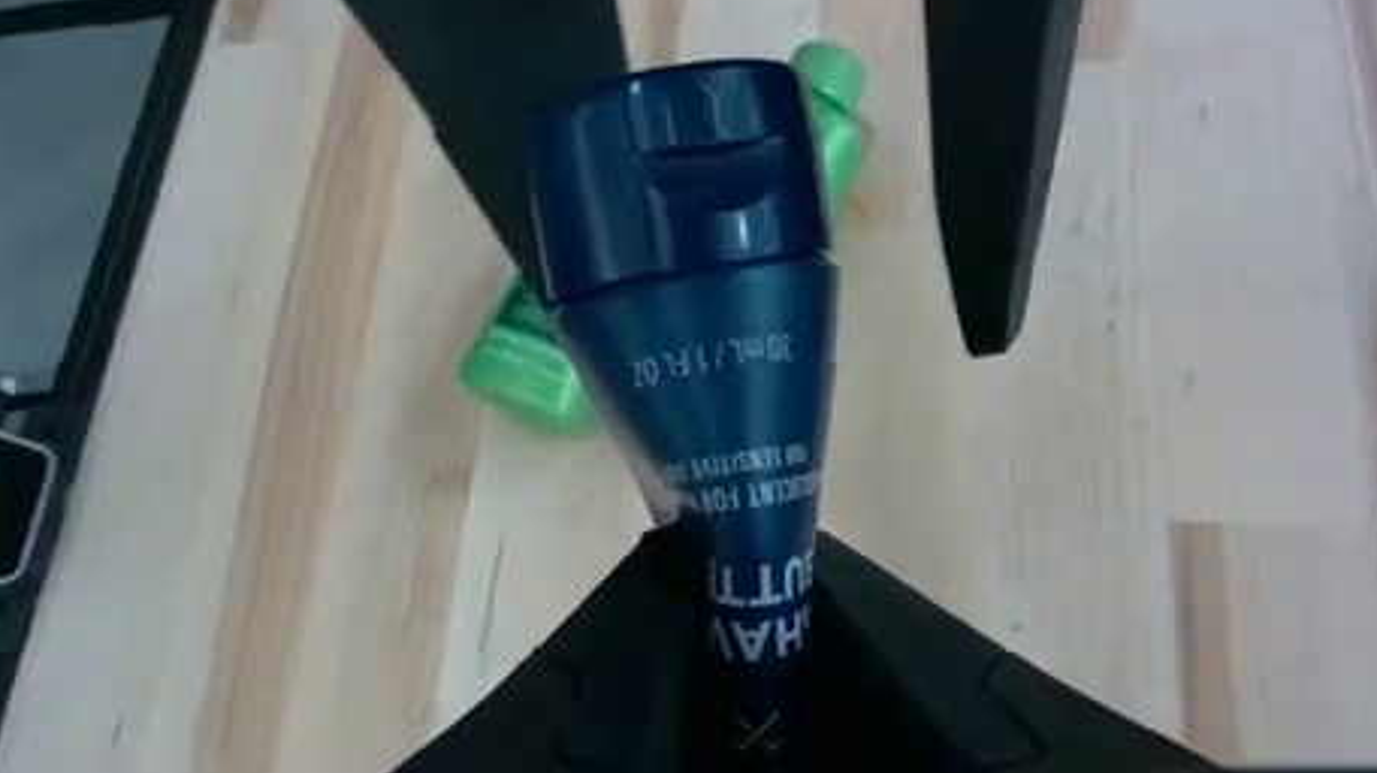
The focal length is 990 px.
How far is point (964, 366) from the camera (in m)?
0.250
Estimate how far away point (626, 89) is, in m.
0.084
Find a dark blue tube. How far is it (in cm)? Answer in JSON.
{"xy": [677, 185], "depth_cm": 8.4}
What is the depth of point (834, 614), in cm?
8.9
